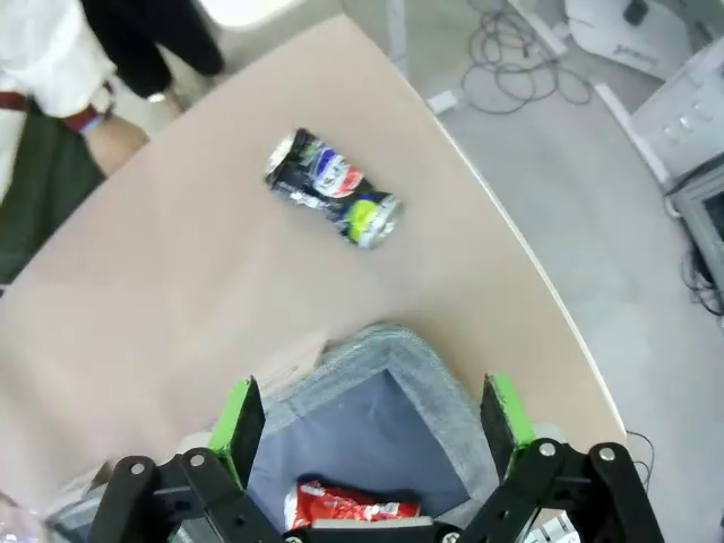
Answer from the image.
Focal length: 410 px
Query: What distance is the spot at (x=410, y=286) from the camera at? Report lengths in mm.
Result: Its depth is about 387 mm.
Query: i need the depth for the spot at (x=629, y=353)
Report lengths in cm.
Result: Somewhere near 114.3 cm.
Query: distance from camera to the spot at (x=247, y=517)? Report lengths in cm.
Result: The depth is 7.6 cm.
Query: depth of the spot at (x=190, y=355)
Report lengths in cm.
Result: Around 40.8 cm.
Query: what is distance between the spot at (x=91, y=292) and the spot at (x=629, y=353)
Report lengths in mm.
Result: That's roughly 1432 mm.
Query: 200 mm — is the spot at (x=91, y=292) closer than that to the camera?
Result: No
